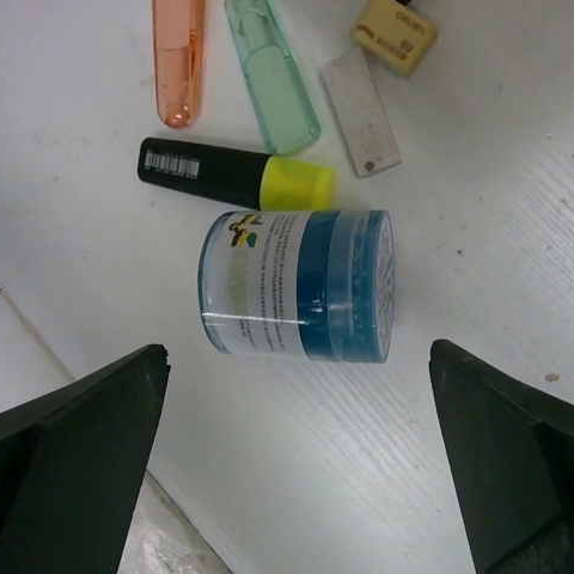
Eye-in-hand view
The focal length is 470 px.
Input: The orange highlighter at pixel (177, 18) sideways from the fingers: how far (cm)? No need to be exact. Say it as you would aloud.
Output: Left: six centimetres
Input: Compute the distance along the gripper's forward axis from the finger tips to the orange highlighter at pixel (177, 18). Answer in cm. No need to be exact. Say it as you would aloud.
Output: Seventeen centimetres
